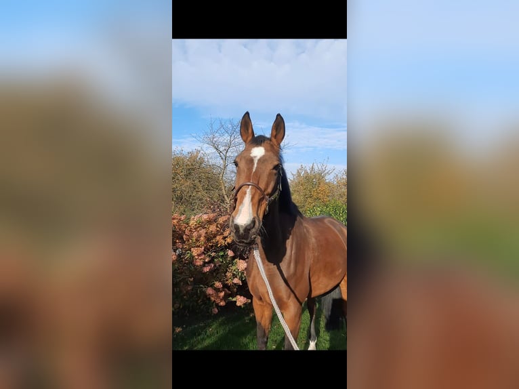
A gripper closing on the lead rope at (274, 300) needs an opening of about 3cm.
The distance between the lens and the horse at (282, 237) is 259cm.
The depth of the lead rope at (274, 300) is 226cm.
